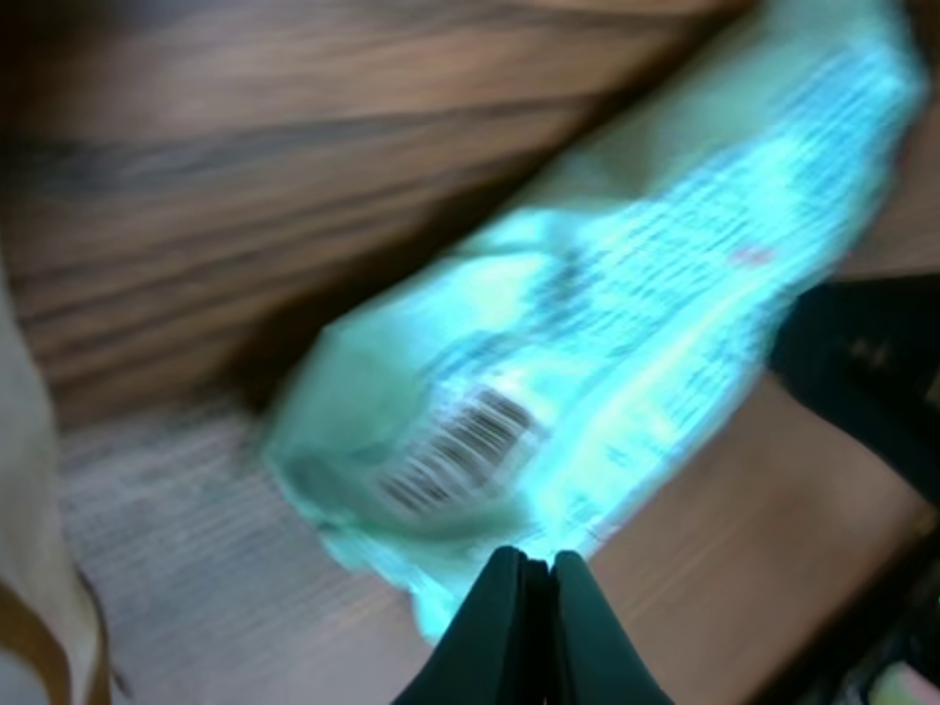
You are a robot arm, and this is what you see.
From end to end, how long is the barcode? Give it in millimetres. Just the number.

22

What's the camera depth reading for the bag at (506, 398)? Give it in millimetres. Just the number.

91

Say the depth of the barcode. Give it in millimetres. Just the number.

91

